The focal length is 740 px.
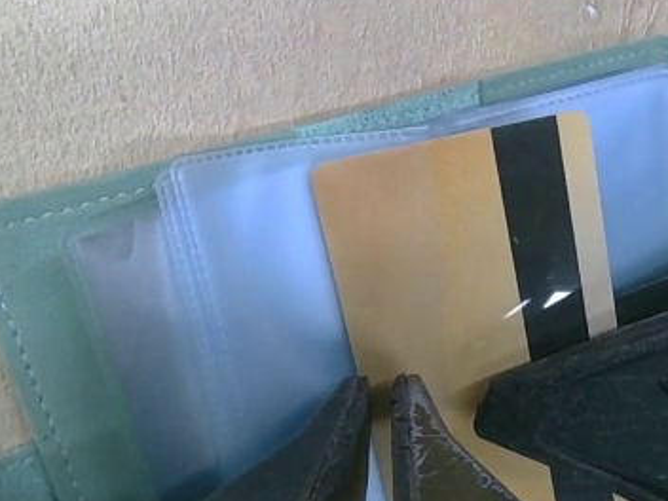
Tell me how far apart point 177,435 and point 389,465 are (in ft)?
0.15

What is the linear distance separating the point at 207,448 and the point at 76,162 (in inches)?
2.22

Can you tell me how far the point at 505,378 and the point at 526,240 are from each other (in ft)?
0.09

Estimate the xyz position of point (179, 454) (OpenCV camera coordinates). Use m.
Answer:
(-0.028, 0.038, 0.139)

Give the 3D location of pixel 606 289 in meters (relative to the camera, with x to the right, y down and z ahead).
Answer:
(0.057, 0.008, 0.148)

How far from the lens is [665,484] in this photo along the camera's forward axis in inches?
5.23

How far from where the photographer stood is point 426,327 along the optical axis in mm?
148

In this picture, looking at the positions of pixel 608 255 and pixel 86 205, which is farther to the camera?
pixel 608 255

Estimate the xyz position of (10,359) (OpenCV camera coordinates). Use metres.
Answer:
(-0.053, 0.018, 0.127)

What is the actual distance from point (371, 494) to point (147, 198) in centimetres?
7.5

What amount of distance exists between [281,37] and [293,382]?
6.5cm

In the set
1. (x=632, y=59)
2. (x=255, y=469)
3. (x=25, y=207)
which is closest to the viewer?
(x=255, y=469)

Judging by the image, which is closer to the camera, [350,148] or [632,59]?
[350,148]

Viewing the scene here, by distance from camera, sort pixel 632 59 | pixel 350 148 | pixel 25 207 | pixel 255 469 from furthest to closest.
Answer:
pixel 632 59 → pixel 350 148 → pixel 25 207 → pixel 255 469

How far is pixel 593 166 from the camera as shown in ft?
0.49

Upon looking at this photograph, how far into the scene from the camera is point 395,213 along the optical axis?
14.4 centimetres

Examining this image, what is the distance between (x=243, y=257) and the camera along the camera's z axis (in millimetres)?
138

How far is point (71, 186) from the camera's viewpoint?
127mm

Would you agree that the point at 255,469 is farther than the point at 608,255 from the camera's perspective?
No

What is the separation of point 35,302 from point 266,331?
0.04 metres

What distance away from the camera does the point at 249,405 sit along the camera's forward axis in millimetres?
142

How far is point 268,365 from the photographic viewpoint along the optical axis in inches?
5.59

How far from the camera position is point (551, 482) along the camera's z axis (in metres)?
0.15
